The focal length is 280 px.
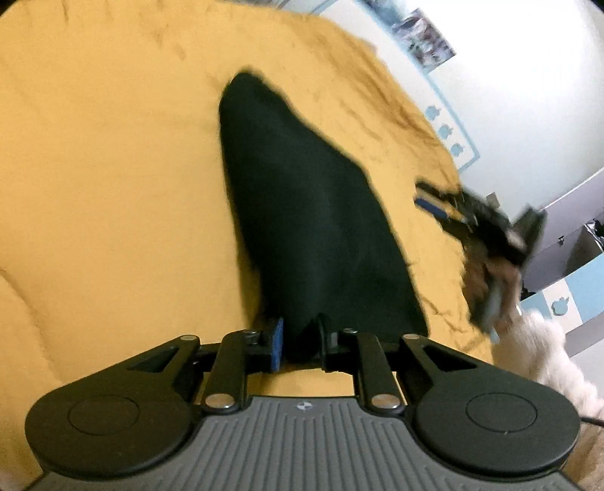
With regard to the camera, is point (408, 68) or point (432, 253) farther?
point (408, 68)

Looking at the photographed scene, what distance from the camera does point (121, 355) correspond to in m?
0.150

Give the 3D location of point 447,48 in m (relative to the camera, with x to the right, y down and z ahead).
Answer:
(1.054, -1.442, 1.465)

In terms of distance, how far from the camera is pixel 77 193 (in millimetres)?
164

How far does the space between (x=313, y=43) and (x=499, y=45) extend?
151.8 cm

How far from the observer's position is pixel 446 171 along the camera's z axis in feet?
5.597

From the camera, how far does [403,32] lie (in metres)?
1.482

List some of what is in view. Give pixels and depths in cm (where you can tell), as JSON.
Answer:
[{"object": "yellow bedspread", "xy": [105, 181], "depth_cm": 19.0}, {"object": "fluffy white sleeve", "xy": [540, 359]}]

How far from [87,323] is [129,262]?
0.060 metres

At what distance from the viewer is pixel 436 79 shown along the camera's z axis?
1630 millimetres

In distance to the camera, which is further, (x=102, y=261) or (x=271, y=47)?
(x=271, y=47)

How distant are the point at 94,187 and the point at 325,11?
6.880 feet

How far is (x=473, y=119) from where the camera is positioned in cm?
170.9

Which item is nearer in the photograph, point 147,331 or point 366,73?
point 147,331

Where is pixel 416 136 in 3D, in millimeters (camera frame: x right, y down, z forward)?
(730, -707, 1606)

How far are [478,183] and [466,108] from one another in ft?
2.100

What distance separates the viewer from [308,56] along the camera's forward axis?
34.67 inches

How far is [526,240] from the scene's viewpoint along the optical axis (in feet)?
1.017
